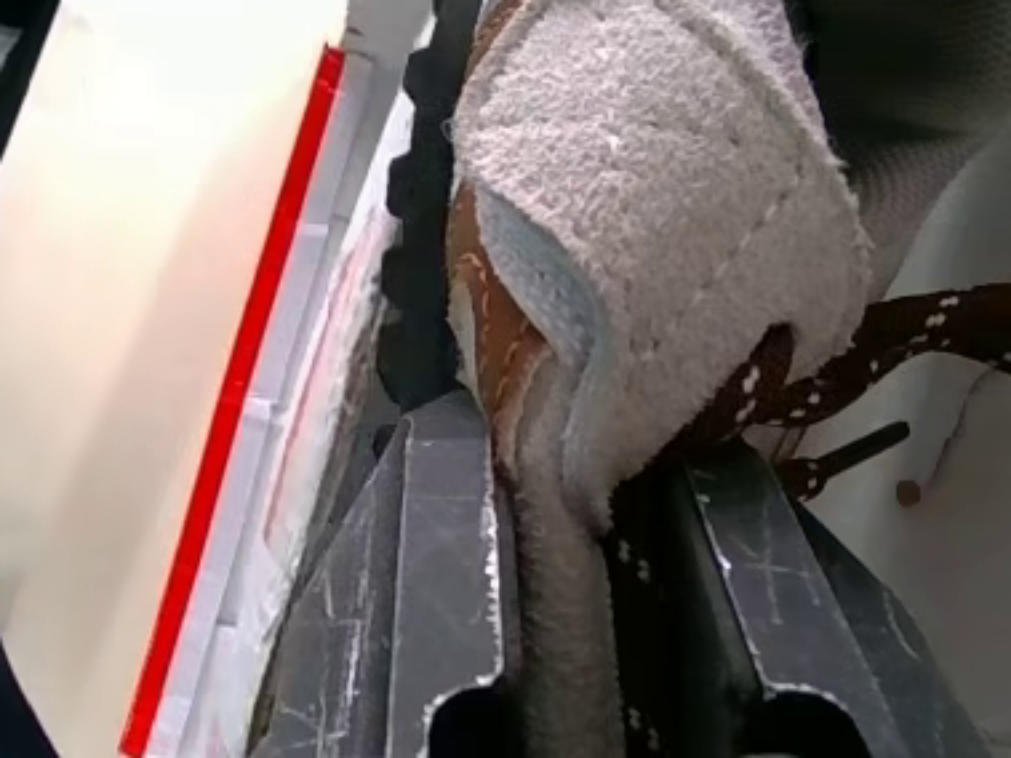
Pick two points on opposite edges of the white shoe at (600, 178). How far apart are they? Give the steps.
True span ~ 3.3 cm
Edge pixels: (465, 92), (849, 338)
Span in pixels = sqrt((849 - 465)**2 + (338 - 92)**2) = 456 px
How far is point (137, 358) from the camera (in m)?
0.39
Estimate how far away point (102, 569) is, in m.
0.37
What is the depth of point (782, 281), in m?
0.07
